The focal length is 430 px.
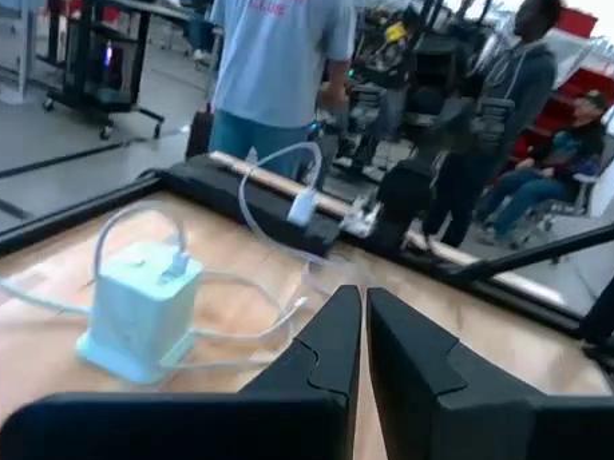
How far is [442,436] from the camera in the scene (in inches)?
2.26

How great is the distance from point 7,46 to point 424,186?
4116 mm

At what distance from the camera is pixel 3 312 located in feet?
1.28

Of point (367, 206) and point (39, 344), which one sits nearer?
point (39, 344)

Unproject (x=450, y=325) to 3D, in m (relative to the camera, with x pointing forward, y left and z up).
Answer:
(0.587, -0.197, -0.131)

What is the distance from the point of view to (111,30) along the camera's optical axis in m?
3.16

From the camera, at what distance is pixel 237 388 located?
39.0 cm

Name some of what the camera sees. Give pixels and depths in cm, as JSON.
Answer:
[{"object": "cube", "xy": [142, 313], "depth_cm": 34.6}]

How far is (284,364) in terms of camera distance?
0.07 meters

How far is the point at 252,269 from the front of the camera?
22.35 inches

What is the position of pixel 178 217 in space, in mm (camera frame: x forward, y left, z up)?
(625, 182, 18)

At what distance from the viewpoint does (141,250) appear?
38.2 cm

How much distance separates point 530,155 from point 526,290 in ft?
9.60

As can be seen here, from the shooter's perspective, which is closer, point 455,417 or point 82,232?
point 455,417

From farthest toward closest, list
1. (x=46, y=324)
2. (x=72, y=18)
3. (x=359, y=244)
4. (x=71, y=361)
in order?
1. (x=72, y=18)
2. (x=359, y=244)
3. (x=46, y=324)
4. (x=71, y=361)

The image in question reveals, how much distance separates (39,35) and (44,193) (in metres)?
2.24

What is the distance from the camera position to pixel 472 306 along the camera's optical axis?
65.8 centimetres

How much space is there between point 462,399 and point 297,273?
0.54m
